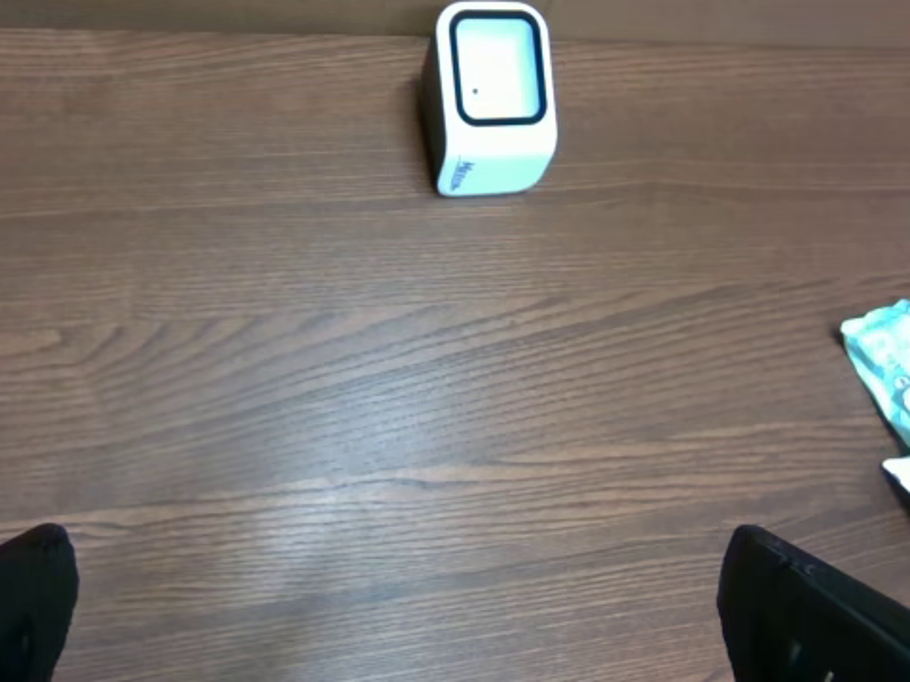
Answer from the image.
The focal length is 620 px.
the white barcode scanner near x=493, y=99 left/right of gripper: right
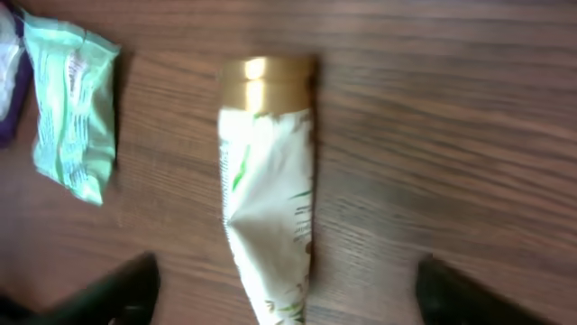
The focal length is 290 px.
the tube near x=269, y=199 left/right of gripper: left
